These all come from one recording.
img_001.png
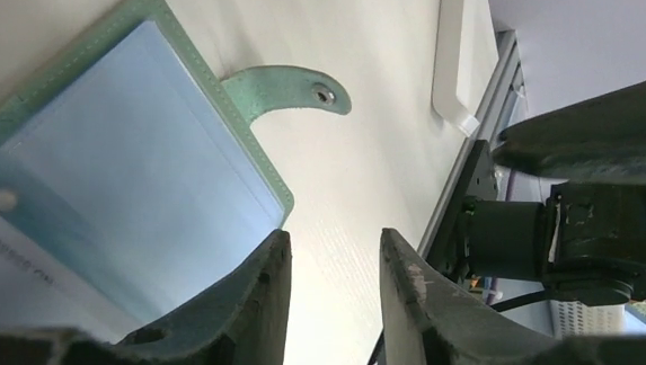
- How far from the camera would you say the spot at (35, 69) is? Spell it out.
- One hundred thirty-one millimetres.
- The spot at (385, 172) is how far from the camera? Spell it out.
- Three hundred millimetres.
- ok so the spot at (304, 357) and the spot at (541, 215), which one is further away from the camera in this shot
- The spot at (541, 215).
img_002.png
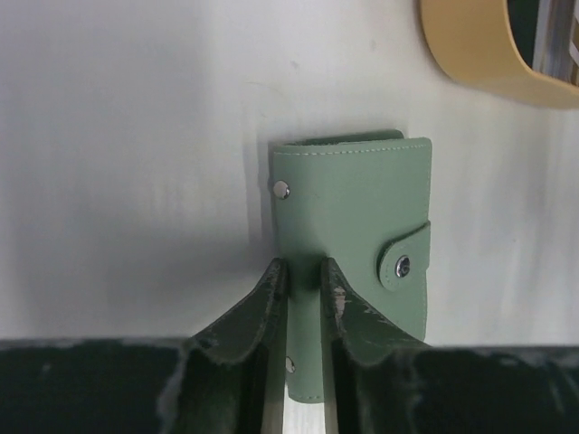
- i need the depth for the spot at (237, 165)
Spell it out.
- One hundred thirty-eight millimetres.
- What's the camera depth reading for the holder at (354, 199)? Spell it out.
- One hundred forty-nine millimetres.
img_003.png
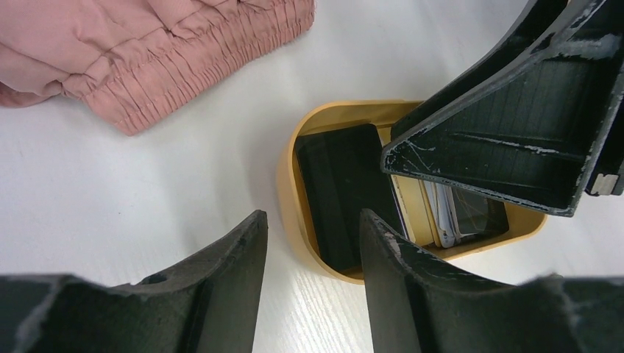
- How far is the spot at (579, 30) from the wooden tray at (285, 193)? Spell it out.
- One hundred thirty-eight millimetres.
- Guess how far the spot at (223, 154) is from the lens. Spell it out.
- One hundred ninety-five millimetres.
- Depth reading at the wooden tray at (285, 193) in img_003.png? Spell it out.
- One hundred seventy-three millimetres.
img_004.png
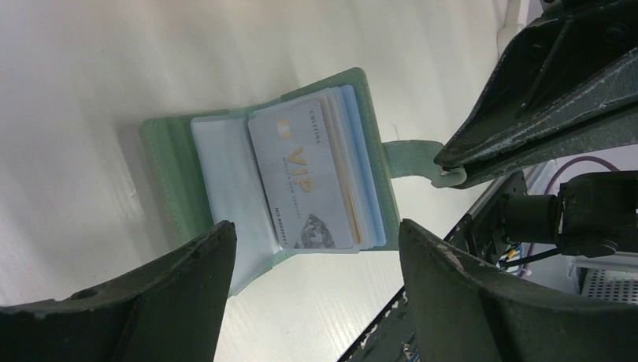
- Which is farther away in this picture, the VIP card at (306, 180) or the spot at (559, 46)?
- The VIP card at (306, 180).
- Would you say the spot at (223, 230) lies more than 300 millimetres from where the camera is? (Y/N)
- N.
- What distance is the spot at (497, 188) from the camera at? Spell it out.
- Four hundred sixty-six millimetres.
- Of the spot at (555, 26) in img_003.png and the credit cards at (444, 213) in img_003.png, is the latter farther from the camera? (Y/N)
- Y.
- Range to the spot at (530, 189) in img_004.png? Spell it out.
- Five hundred forty-seven millimetres.
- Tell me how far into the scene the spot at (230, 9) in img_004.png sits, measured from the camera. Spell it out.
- Two hundred fourteen millimetres.
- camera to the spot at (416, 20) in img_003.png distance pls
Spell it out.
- Two hundred eighty millimetres.
